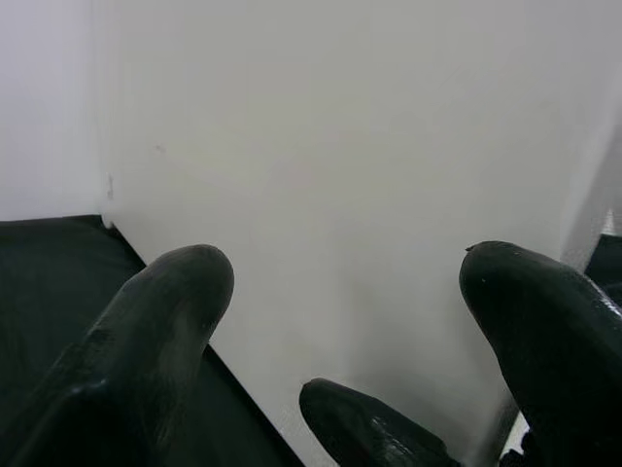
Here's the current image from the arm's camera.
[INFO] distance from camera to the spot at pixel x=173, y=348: 65 millimetres.
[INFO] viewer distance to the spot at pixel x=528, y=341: 75 millimetres.
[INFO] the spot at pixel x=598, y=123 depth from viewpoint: 96 millimetres.
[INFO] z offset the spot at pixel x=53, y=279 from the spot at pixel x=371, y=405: 263 millimetres.
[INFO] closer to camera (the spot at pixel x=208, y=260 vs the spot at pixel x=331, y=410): The spot at pixel x=208, y=260.
